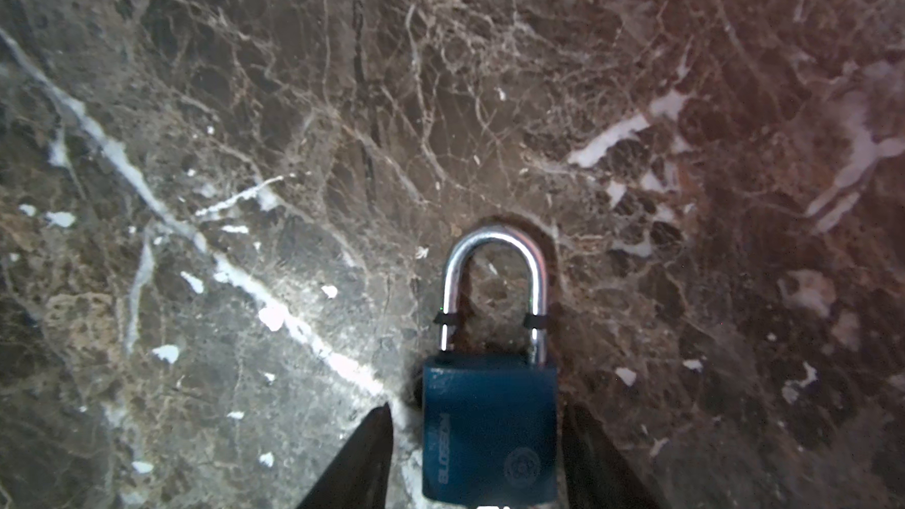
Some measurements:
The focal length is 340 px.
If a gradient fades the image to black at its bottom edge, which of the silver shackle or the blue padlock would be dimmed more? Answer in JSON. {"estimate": "the blue padlock"}
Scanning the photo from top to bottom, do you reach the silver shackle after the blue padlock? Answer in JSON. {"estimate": "no"}
